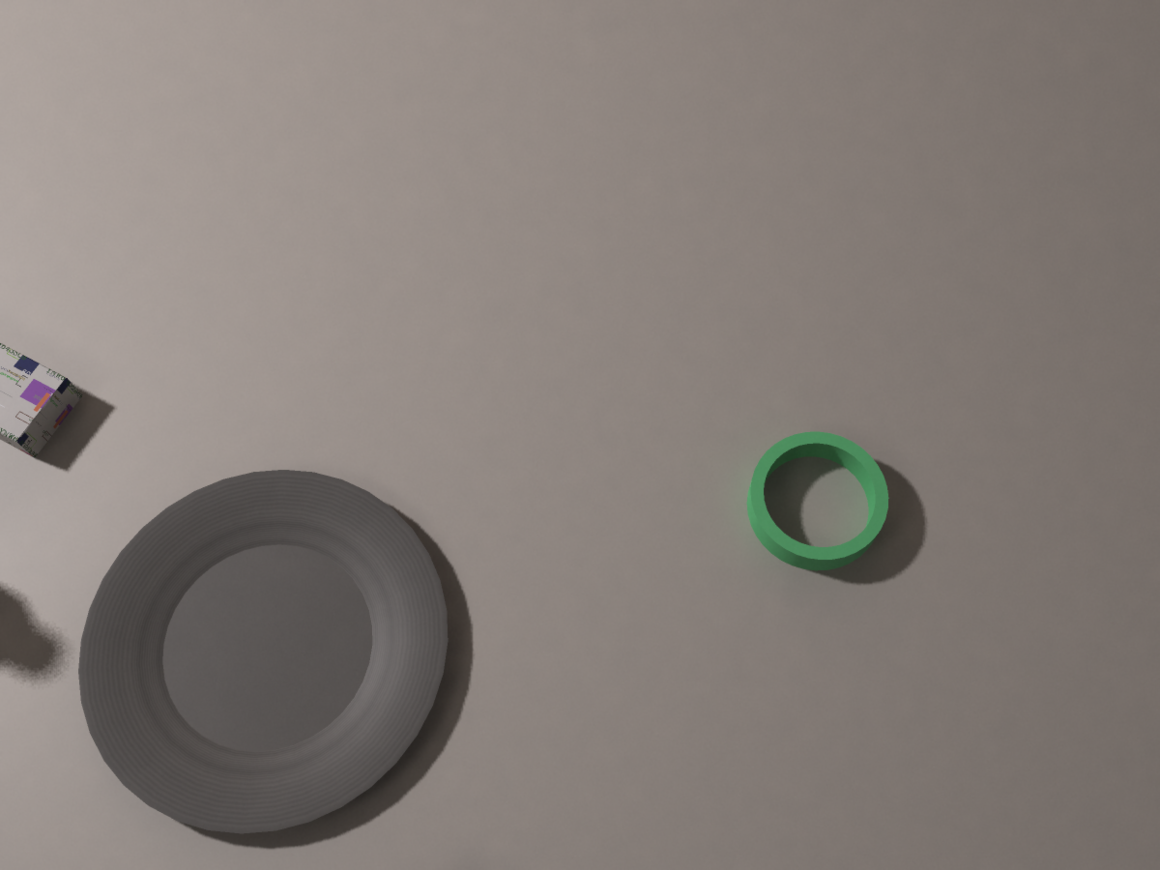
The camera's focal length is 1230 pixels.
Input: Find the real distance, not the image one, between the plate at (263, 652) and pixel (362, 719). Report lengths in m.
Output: 0.085 metres.
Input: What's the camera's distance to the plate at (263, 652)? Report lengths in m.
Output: 0.823 metres.
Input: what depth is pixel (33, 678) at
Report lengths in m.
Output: 0.823 metres.
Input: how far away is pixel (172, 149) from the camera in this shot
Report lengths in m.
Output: 0.996 metres.
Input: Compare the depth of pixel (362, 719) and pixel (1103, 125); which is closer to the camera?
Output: Pixel (362, 719).
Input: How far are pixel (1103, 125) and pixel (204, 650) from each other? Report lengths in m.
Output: 0.796 metres.
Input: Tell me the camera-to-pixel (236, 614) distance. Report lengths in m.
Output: 0.834 metres.
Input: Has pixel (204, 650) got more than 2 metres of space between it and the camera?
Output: No.
